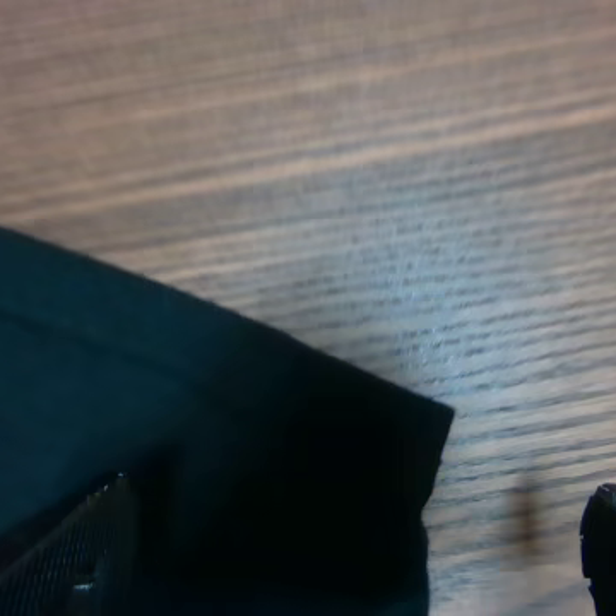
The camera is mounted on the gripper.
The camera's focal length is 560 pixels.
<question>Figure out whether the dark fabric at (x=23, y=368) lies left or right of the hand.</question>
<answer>left</answer>
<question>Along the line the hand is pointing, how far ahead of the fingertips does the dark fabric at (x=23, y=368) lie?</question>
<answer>roughly 3.8 cm</answer>
